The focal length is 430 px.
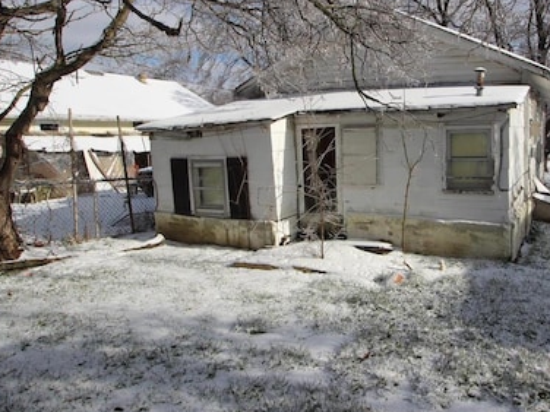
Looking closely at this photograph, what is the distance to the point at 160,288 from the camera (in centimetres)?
707

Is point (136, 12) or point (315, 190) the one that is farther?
point (315, 190)

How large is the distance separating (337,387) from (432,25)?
769 centimetres

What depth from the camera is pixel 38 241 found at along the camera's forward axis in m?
10.0

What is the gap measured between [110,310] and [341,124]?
5.34 metres

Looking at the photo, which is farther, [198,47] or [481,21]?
[198,47]

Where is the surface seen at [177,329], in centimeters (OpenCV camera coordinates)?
(-110, 144, 549)

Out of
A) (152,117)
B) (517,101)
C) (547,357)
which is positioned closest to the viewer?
(547,357)

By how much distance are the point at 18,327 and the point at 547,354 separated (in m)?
6.07

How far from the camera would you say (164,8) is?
8174 millimetres

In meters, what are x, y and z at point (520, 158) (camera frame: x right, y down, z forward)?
(5.36, -1.02, 8.65)

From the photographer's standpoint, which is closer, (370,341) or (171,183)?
(370,341)

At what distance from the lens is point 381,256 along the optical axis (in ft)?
27.1

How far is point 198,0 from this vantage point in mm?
7058

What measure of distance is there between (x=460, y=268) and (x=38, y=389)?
20.5 feet

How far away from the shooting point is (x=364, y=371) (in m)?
4.23

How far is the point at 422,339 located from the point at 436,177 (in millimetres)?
4148

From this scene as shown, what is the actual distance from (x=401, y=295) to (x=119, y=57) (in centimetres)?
763

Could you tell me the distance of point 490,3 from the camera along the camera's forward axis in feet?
13.2

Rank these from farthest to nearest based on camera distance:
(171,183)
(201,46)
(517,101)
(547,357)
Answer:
(171,183) → (201,46) → (517,101) → (547,357)

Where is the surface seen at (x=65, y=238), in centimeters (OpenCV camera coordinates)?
(-451, 67, 1040)

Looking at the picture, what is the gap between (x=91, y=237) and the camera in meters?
10.7

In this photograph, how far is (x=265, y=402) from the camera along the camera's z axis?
3.85 m
